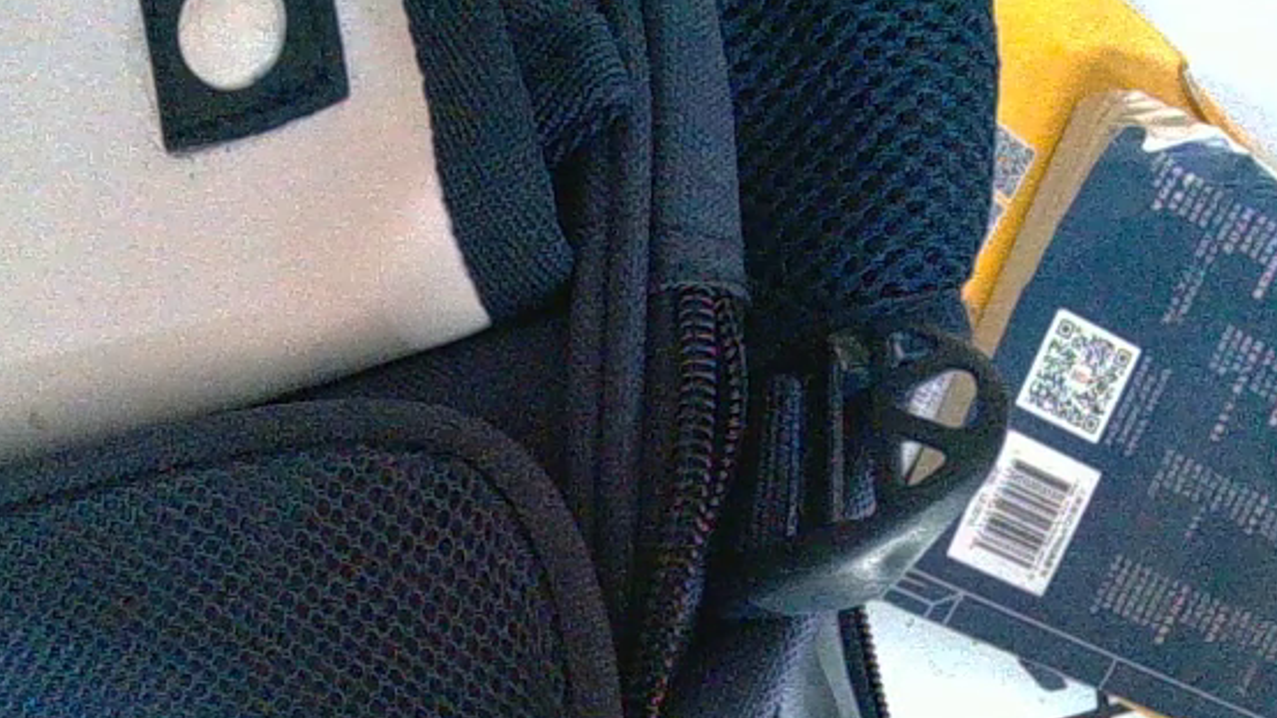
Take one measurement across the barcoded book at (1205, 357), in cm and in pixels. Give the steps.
True size ≈ 12.9 cm
Edges: (1099, 685), (1267, 167)
Size in pixels = √((1267 - 1099)² + (685 - 167)²) = 545 px
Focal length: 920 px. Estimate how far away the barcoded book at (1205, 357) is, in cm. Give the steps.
Depth = focal length × true size / size in pixels = 920 × 12.9 / 545 = 21.8 cm
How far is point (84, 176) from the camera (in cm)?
11.1
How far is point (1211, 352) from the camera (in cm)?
21.7
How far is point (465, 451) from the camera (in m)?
0.100
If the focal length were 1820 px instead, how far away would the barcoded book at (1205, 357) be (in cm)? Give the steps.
Depth = focal length × true size / size in pixels = 1820 × 12.9 / 545 = 43.1 cm
